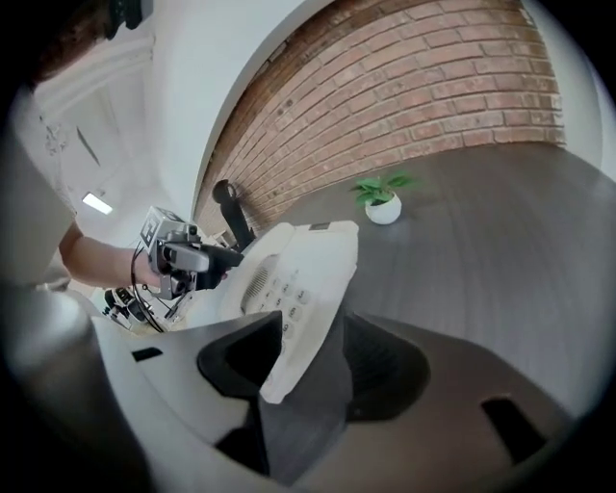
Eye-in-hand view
The distance from the camera to the small green potted plant at [380, 198] is 21.2 centimetres.
The distance from the camera to the spot at pixel [320, 183] is 74.8 centimetres.
The distance from the camera to the spot at pixel [432, 271] is 13.7 centimetres.
The distance from the camera to the spot at pixel [378, 334] is 6.1 centimetres.
The distance from the camera to the spot at pixel [227, 205] is 98.9 centimetres.
